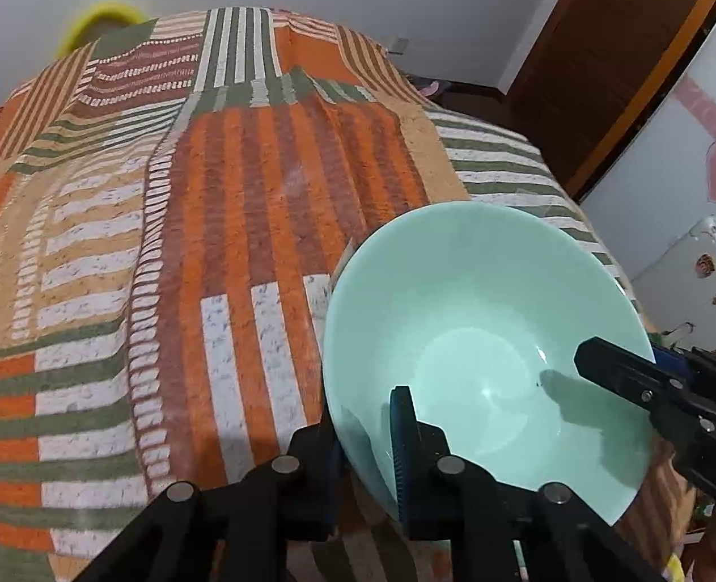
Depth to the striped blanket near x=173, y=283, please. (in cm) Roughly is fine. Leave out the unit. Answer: 15
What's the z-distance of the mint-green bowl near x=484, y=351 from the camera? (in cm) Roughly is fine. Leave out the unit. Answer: 16
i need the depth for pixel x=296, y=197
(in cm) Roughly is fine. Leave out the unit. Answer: 19
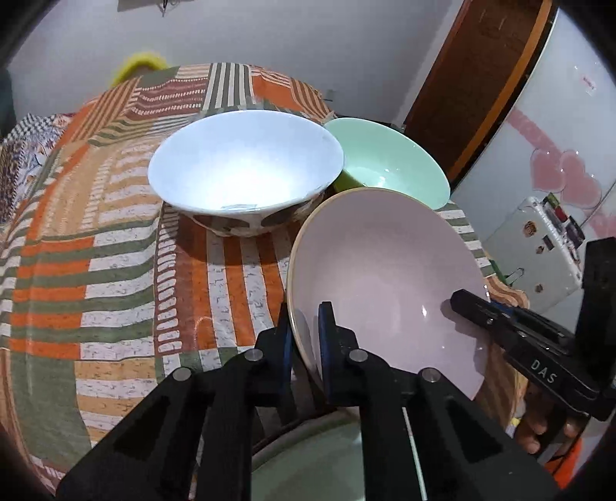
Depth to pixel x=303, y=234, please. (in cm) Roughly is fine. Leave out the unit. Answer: 12
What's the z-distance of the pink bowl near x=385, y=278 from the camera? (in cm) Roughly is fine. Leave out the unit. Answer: 18
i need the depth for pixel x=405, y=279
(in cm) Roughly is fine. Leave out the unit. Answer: 18
